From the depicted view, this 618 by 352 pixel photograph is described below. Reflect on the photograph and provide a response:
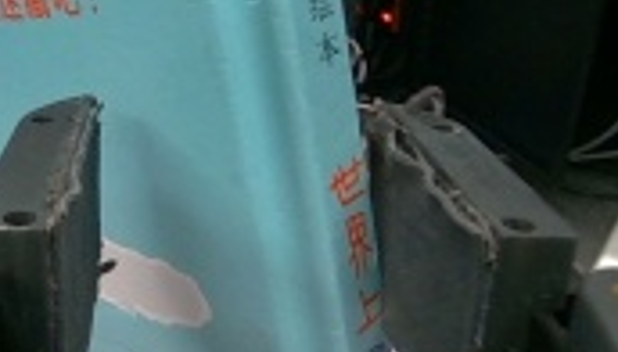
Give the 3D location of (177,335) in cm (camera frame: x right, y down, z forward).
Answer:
(-2.1, 2.5, 12.1)

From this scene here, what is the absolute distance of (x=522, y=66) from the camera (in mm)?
1718

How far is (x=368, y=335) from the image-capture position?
0.334ft

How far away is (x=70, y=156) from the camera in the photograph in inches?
3.36

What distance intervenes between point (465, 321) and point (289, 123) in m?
0.03

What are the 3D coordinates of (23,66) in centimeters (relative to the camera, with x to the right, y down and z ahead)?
(-4.8, -1.8, 12.5)

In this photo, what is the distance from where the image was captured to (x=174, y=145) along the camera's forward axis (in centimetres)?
9.7

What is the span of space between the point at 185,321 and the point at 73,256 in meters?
0.04

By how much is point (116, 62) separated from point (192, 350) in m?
0.05

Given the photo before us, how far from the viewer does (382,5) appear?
2.02 meters

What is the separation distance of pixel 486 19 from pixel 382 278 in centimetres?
176.9

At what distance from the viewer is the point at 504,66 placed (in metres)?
1.77

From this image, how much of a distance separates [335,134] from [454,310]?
2.4 centimetres

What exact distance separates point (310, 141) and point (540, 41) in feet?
5.47

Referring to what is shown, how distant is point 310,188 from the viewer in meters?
0.09

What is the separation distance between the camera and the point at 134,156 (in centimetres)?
10.7

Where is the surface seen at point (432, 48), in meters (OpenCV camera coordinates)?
(0.290, -0.312, 1.967)

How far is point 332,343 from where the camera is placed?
0.10m
